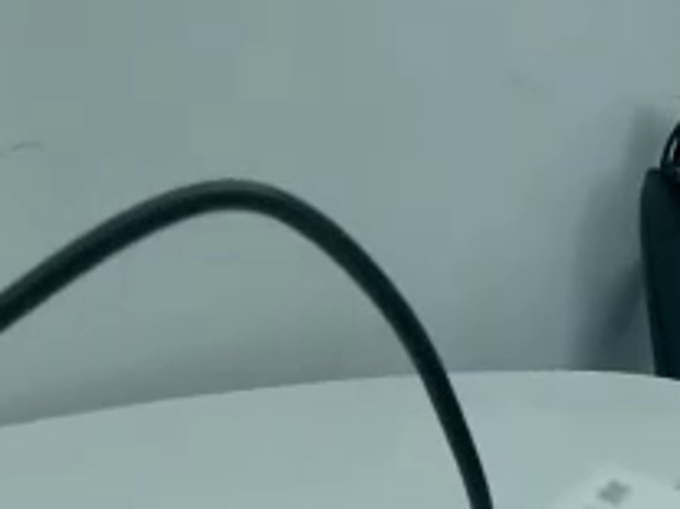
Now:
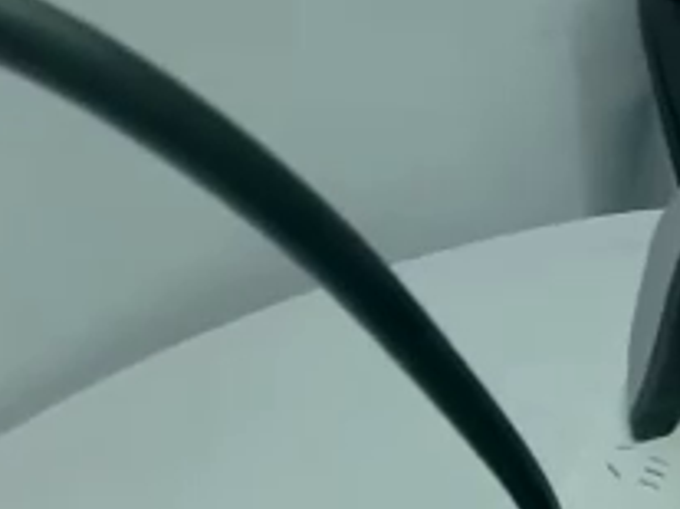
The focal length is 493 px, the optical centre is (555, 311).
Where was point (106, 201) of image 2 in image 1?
[170, 263]
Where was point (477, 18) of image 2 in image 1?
[503, 186]
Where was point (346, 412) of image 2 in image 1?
[329, 487]
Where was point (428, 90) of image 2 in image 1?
[450, 238]
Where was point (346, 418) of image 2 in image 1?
[328, 492]
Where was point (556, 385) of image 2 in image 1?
[507, 503]
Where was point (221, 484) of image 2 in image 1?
out of view
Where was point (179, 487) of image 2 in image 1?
out of view
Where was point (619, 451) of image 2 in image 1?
out of view
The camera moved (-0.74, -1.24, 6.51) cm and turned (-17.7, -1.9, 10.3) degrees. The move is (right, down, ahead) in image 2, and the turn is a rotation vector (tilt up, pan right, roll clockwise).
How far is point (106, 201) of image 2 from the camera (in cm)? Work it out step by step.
Same point in image 1: (170, 263)
Lens distortion: too large to triangulate
Depth by eye ≈ 25.2 cm
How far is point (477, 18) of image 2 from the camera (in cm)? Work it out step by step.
Same point in image 1: (503, 186)
Lens distortion: too large to triangulate
Depth by eye ≈ 48.4 cm
